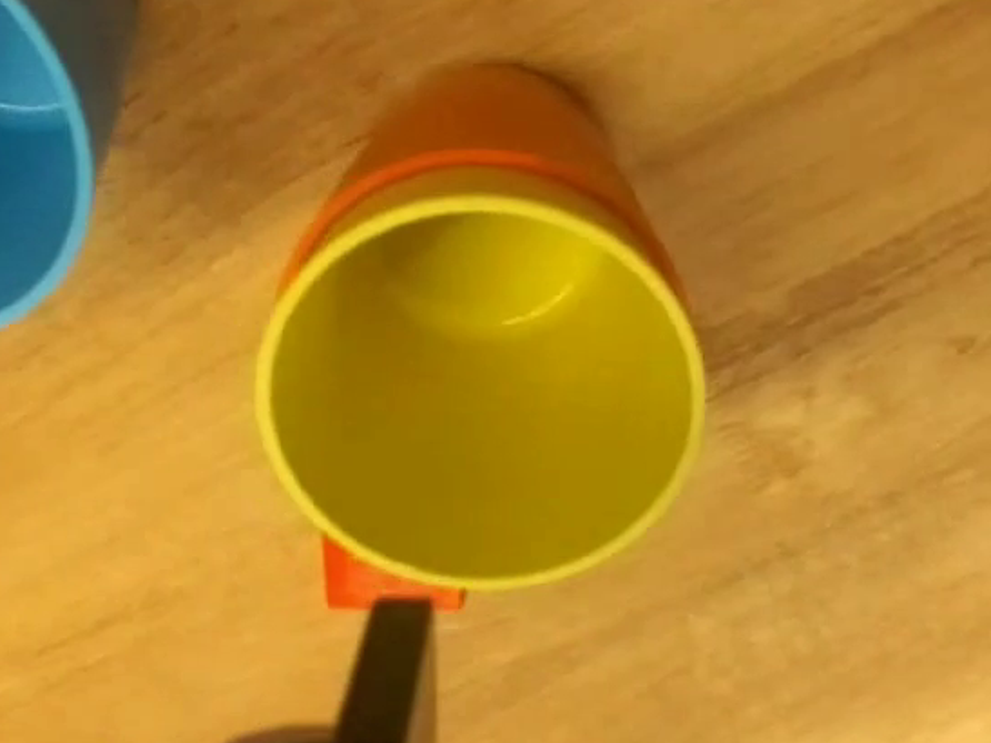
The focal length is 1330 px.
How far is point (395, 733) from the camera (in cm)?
12.7
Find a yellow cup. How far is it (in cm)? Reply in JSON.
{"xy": [479, 359], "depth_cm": 30.5}
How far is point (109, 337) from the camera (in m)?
0.34
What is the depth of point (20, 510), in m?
0.37
